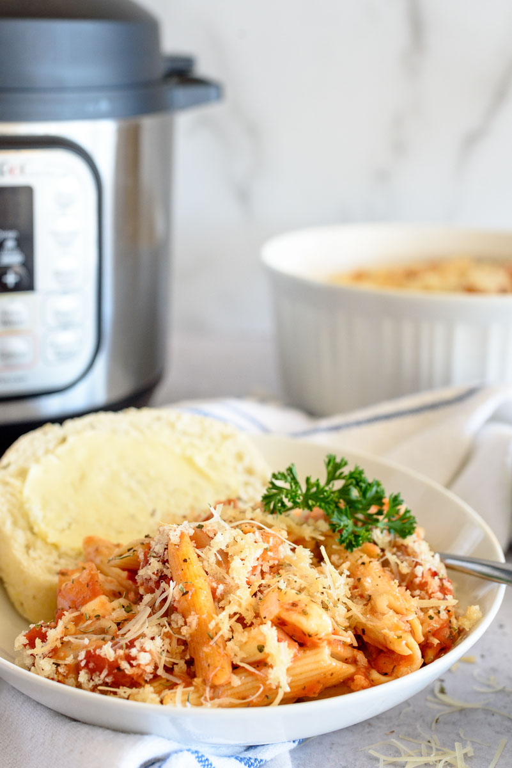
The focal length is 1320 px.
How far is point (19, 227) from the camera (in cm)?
68.3
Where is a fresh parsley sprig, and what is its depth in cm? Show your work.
Position in the image: (341, 502)
Edges: (269, 482), (415, 521)
Size in pixels = √((415 - 269)² + (521 - 482)²) = 151 px
Physical size ≈ 6.7 cm
Distance = focal length · physical size / size in pixels = 1320 · 6.7 / 151 = 58.6 cm
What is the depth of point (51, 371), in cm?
71.3
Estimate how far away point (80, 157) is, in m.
0.691
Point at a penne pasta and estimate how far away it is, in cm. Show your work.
Position in the image: (246, 613)
Edges: (20, 636), (476, 609)
Size in pixels = √((476 - 20)² + (636 - 609)²) = 457 px
Physical size ≈ 18.5 cm
Distance = focal length · physical size / size in pixels = 1320 · 18.5 / 457 = 53.4 cm
